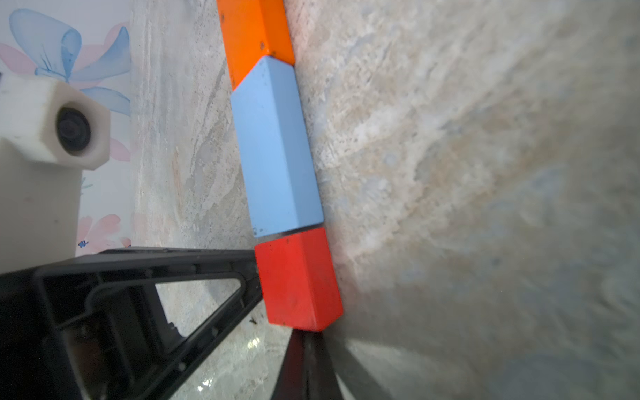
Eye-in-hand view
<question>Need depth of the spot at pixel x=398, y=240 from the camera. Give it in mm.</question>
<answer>71 mm.</answer>
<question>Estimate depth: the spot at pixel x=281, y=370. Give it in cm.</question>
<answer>6.8 cm.</answer>
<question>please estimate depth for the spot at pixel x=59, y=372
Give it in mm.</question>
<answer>70 mm.</answer>
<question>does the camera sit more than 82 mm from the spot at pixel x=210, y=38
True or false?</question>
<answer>True.</answer>
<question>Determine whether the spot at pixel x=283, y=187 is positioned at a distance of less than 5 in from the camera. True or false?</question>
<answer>True.</answer>
